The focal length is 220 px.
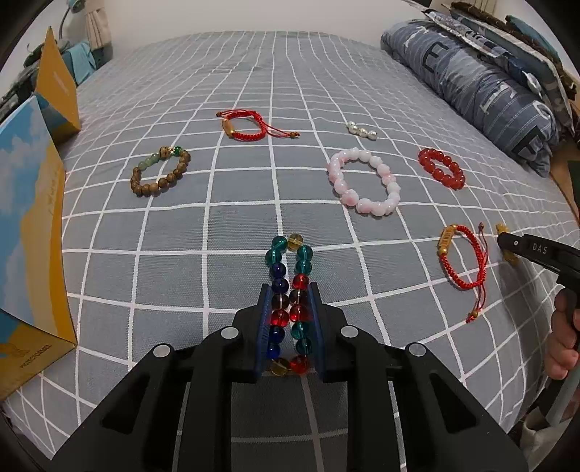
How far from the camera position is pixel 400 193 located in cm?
18.2

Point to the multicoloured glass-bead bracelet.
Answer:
[288, 279]

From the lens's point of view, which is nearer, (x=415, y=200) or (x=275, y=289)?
(x=275, y=289)

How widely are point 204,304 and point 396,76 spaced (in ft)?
2.980

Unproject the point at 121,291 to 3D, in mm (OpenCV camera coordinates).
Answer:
(-108, 34, 112)

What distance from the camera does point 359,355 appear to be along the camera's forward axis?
61 mm

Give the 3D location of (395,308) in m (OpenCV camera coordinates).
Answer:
(0.066, 0.043, 0.122)

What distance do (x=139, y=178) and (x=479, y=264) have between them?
1.032ft

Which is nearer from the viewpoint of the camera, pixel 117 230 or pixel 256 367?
pixel 256 367

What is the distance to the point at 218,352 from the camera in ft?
0.208

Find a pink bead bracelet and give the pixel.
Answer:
(362, 181)

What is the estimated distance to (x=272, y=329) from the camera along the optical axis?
10.8 cm

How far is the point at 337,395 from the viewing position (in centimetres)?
9.1

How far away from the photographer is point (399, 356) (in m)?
0.065

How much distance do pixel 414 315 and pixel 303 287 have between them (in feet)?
0.243

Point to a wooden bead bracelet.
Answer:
[160, 175]

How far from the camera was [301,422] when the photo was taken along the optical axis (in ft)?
0.266

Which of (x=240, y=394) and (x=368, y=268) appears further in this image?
(x=368, y=268)

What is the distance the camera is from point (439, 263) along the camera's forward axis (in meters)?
0.144

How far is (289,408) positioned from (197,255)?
0.340 feet
